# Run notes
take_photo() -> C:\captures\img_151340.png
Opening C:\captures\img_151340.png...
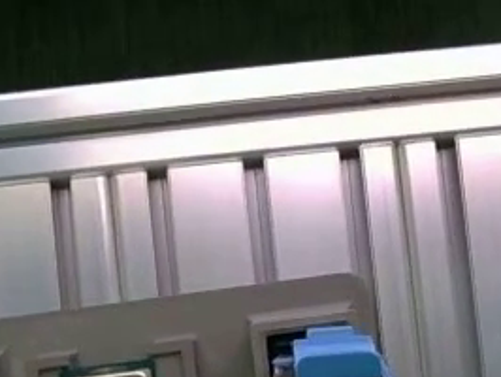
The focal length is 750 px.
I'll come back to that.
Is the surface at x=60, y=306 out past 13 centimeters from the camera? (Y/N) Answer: Y
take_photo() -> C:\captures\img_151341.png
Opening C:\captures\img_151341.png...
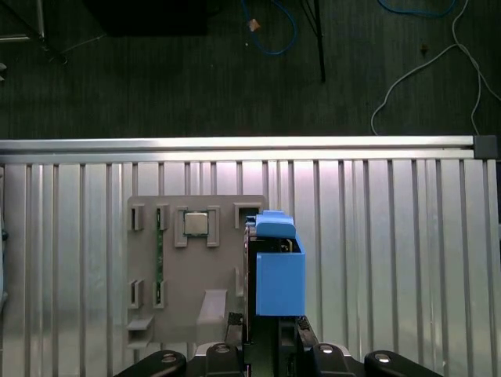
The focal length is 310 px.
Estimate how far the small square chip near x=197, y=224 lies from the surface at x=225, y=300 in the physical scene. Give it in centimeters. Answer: Straight line: 11.3 centimeters.
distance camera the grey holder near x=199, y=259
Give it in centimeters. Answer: Roughly 46.0 centimeters.
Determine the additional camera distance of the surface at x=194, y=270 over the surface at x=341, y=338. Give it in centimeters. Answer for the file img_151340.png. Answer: Close to 15.6 centimeters.
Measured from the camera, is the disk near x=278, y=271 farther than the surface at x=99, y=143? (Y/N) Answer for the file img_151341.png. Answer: N
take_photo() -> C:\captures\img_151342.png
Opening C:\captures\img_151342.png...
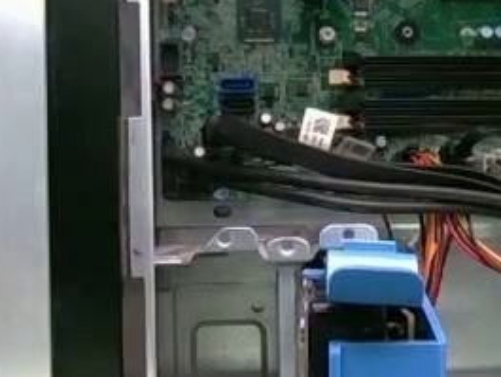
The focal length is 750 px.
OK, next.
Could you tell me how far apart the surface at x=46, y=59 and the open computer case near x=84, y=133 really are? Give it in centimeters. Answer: They're about 2.2 centimeters apart.
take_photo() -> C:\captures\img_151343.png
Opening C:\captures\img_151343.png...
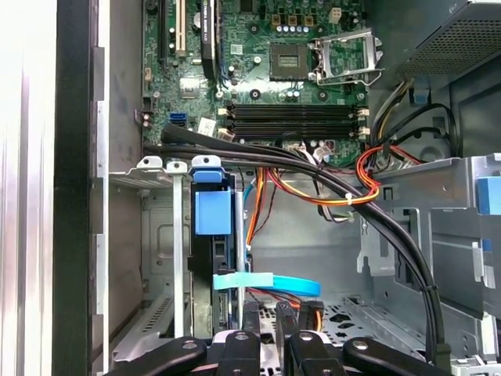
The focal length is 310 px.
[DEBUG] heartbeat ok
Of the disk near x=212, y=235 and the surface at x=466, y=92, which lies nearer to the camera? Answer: That's the disk near x=212, y=235.
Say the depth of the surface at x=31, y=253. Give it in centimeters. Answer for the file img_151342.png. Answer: 38.1 centimeters.
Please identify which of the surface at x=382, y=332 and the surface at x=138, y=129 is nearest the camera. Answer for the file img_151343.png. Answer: It looks like the surface at x=382, y=332 is nearer.
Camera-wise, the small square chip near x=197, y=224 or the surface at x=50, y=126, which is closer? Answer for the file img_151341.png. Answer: the small square chip near x=197, y=224
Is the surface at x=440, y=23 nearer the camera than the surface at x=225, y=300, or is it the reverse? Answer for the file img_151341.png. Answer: I'd say the surface at x=225, y=300.
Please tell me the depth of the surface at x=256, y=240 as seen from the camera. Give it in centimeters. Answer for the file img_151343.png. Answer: Its depth is about 34.4 centimeters.
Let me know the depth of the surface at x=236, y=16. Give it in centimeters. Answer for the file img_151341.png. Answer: Its depth is about 131.7 centimeters.
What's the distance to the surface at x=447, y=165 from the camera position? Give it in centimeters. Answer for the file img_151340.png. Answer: 30.9 centimeters.
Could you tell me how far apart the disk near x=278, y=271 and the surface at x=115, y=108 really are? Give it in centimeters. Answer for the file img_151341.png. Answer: That's roughly 134.4 centimeters.
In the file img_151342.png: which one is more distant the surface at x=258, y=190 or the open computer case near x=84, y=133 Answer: My answer is the surface at x=258, y=190.
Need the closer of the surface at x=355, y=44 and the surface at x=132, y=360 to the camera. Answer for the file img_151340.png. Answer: the surface at x=132, y=360
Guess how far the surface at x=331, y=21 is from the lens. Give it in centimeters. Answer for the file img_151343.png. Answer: Estimated at 34.4 centimeters.
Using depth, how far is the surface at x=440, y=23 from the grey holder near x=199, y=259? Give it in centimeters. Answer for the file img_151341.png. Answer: Roughly 154.2 centimeters.
